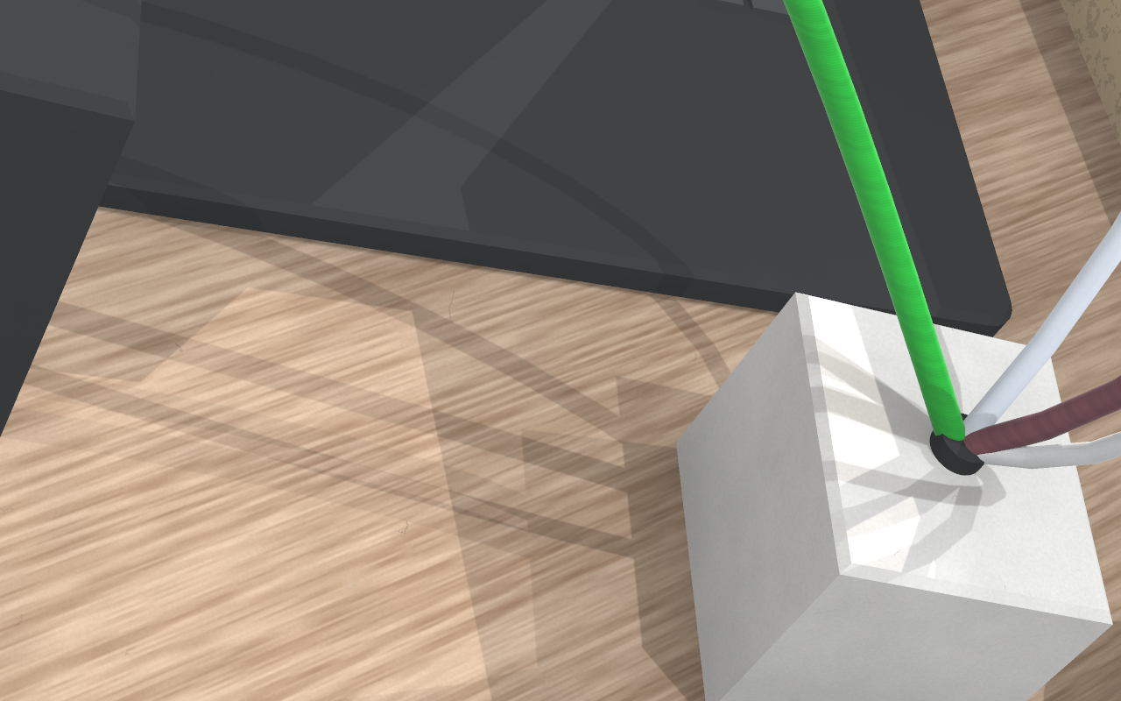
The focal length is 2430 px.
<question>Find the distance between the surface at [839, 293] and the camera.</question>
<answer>Roughly 63.3 centimeters.</answer>
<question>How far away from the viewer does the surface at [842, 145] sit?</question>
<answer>Roughly 47.8 centimeters.</answer>
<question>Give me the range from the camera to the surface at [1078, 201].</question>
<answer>Roughly 71.6 centimeters.</answer>
